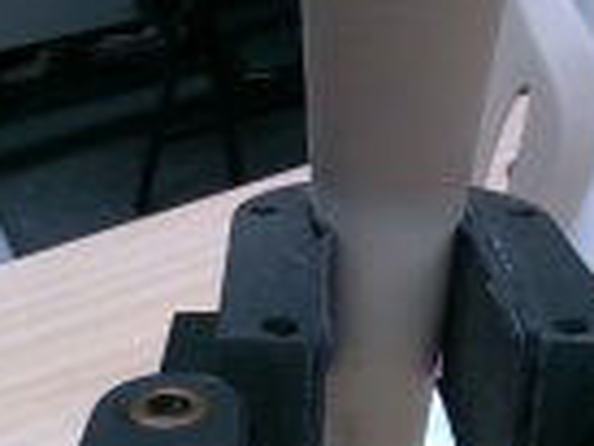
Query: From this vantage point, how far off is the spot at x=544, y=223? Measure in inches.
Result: Maybe 4.0 inches.
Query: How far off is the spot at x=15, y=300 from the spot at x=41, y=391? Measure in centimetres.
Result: Close to 6.9 centimetres.
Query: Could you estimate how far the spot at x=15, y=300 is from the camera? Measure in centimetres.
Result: I'd say 45.2 centimetres.
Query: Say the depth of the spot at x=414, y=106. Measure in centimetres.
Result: About 8.7 centimetres from the camera.
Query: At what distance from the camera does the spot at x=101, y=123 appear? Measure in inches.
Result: It's 78.2 inches away.
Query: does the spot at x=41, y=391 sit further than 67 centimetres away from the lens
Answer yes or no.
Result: No.
